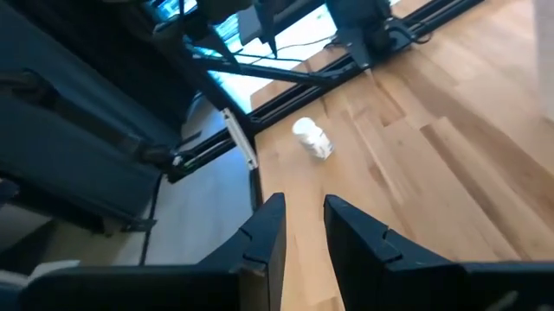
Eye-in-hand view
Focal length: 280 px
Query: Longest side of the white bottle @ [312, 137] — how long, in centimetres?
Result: 9.2 cm
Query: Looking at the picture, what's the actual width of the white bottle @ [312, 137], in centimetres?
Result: 4.4 cm
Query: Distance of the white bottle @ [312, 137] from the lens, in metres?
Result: 0.508 m
